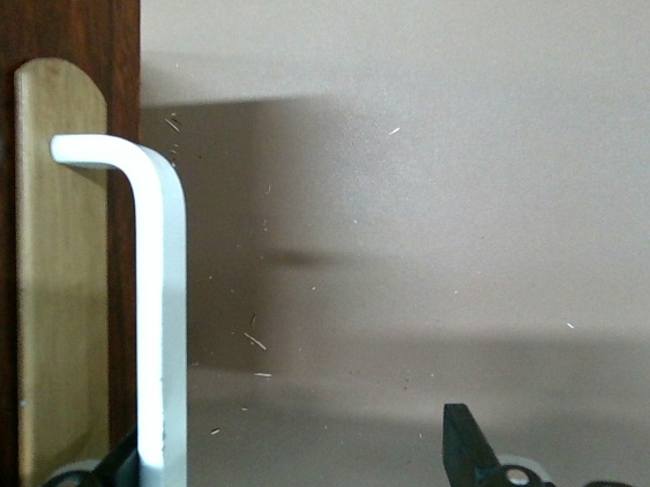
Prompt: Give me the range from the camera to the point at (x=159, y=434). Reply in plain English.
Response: Around 4.3 in.

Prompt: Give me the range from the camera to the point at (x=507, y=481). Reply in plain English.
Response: Around 3.8 in.

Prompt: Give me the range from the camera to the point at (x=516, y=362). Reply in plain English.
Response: Around 9.4 in.

